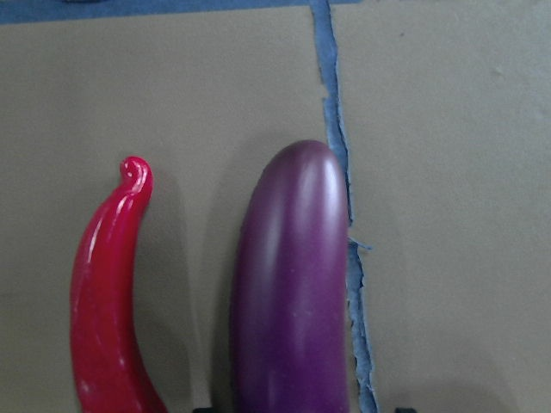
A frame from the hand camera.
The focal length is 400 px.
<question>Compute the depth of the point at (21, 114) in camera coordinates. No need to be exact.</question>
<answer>Approximately 16cm.</answer>
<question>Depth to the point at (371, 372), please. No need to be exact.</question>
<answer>Approximately 17cm.</answer>
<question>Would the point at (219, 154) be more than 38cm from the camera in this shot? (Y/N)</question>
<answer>N.</answer>
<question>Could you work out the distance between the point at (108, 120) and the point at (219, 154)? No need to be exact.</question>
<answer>Approximately 5cm.</answer>
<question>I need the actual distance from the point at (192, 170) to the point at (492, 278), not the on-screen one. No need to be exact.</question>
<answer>Approximately 14cm.</answer>
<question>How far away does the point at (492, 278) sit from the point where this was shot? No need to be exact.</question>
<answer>Approximately 18cm.</answer>
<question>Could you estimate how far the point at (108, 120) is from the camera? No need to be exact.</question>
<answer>Approximately 17cm.</answer>
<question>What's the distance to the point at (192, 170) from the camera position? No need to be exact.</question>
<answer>Approximately 17cm.</answer>
